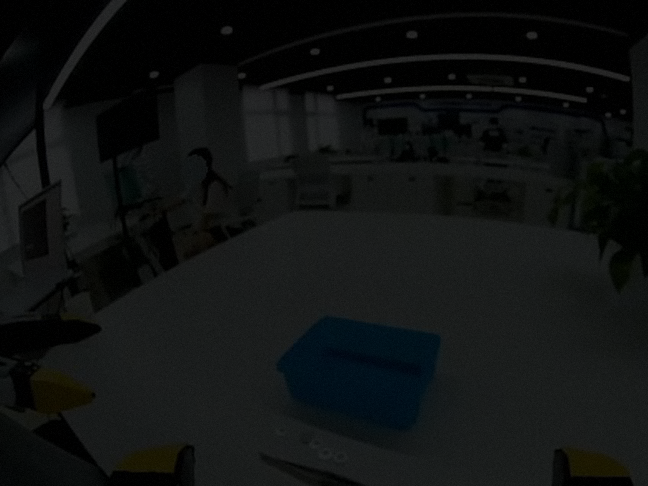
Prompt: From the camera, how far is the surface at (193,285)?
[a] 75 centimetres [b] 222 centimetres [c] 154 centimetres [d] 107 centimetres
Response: a

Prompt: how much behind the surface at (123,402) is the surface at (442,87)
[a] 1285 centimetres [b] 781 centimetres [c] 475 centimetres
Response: c

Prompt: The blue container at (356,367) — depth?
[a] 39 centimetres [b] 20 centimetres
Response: a

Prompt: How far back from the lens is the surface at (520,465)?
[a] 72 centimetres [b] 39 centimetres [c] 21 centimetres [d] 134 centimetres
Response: c

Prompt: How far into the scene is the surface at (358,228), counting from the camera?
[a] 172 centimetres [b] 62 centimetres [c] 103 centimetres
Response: c

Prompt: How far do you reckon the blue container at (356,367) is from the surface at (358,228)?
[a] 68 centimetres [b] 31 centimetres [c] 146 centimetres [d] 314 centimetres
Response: a

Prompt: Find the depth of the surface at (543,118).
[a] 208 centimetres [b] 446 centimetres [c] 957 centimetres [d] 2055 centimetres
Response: b

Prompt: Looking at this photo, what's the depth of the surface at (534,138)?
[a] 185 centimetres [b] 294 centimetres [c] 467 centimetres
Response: c

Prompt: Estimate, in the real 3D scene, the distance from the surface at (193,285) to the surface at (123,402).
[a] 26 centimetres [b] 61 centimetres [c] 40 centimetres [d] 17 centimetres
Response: c

